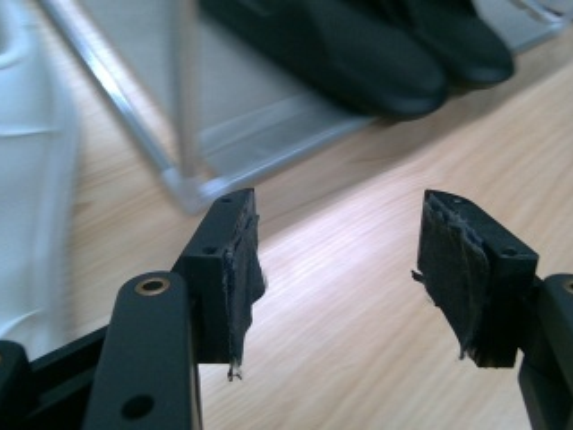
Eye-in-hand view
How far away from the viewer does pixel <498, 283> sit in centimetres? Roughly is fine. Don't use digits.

Seven centimetres

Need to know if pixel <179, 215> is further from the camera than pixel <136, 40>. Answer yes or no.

No

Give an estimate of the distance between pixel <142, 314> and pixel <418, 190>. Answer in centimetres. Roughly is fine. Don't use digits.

Twenty-three centimetres

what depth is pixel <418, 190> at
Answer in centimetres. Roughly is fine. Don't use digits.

Twenty-six centimetres

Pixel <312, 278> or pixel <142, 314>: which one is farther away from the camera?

Pixel <312, 278>

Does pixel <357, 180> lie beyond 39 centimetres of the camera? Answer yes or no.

No

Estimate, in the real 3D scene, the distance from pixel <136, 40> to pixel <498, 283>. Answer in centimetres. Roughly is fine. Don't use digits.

Twenty-nine centimetres

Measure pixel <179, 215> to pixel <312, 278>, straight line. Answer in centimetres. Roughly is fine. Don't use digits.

Eight centimetres

